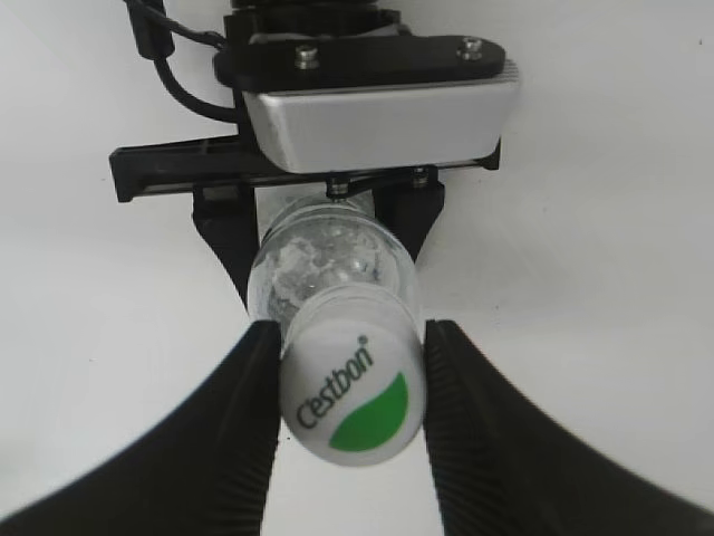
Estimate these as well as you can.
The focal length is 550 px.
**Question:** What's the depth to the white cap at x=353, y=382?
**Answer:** 10.4 cm.

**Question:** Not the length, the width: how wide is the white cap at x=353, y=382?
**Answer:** 2.8 cm.

